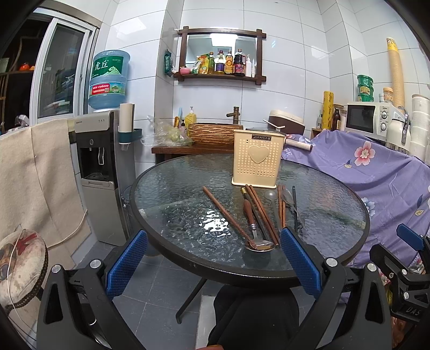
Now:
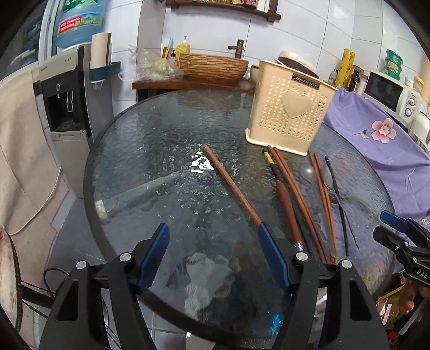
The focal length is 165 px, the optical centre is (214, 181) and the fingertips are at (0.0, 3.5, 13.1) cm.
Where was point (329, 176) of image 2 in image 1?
[290, 196]
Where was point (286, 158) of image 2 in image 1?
[258, 190]
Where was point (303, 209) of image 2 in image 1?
[261, 213]
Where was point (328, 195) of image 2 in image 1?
[284, 206]
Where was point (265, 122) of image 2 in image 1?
[241, 169]
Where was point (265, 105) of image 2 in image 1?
[239, 158]
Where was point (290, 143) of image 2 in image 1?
[261, 181]
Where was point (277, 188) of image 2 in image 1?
[244, 204]
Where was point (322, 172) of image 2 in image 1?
[284, 194]
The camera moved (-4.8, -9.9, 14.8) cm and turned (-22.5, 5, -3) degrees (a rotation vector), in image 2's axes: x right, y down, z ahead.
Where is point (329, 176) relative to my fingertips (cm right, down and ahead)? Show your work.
In image 1: (290, 196)
Lens distortion: too large to triangulate
Estimated depth ≈ 25.0 cm
Right of the camera ≈ 21.1 cm
Down from the camera ≈ -0.9 cm
From the fingertips = (right, down, depth) − fingertips = (21.1, -0.9, 25.0) − (0.0, 3.5, 13.1) = (21.1, -4.4, 11.9) cm
Would closing now pinch that exact spot? no
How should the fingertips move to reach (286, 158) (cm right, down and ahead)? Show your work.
In image 1: (258, 190)
Lens distortion: too large to triangulate
Estimated depth ≈ 28.5 cm
Right of the camera ≈ 13.5 cm
Down from the camera ≈ -4.1 cm
From the fingertips = (right, down, depth) − fingertips = (13.5, -4.1, 28.5) − (0.0, 3.5, 13.1) = (13.5, -7.6, 15.4) cm
Would closing now pinch that exact spot? no
